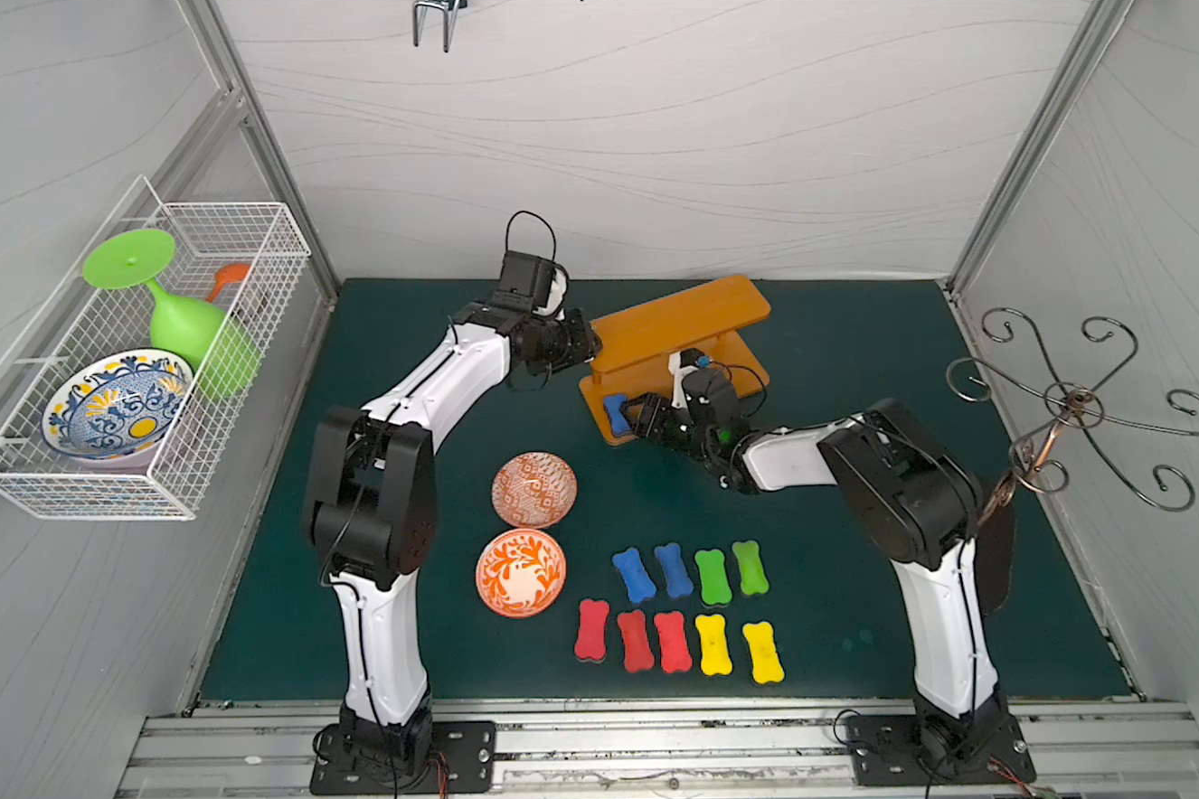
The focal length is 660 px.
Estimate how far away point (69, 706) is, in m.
0.67
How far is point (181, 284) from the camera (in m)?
0.80
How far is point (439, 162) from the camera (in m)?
1.06
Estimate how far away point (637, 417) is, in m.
0.94
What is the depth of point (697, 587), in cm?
86.1
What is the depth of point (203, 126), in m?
0.88
